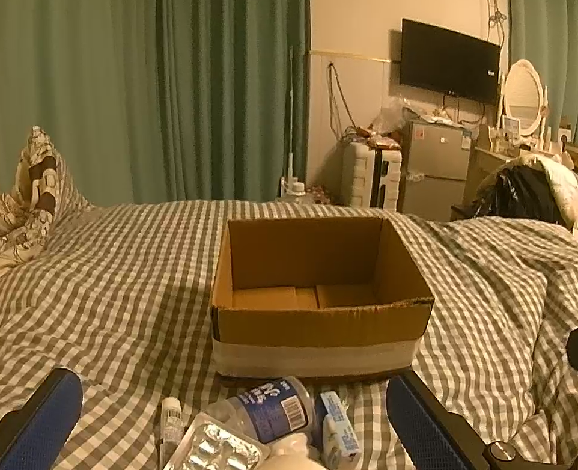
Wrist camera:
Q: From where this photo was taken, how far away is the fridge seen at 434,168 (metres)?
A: Around 1.975 meters
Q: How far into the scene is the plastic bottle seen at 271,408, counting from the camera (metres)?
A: Around 0.293 meters
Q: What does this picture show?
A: It shows a bedroom seen from a gripper, with an open cardboard box and several small items on a checked bedspread.
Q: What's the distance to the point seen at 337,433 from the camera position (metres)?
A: Around 0.269 meters
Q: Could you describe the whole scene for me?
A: An open, empty cardboard box sits on a bed with checked bedding, with a few small items such as a clear container with a blue label and a foil blister pack in front of it. Behind the bed are green curtains, a white suitcase, a small fridge, a wall-mounted TV and a vanity mirror. Two gripper fingers reach in from the bottom corners.
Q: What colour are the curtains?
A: Teal green
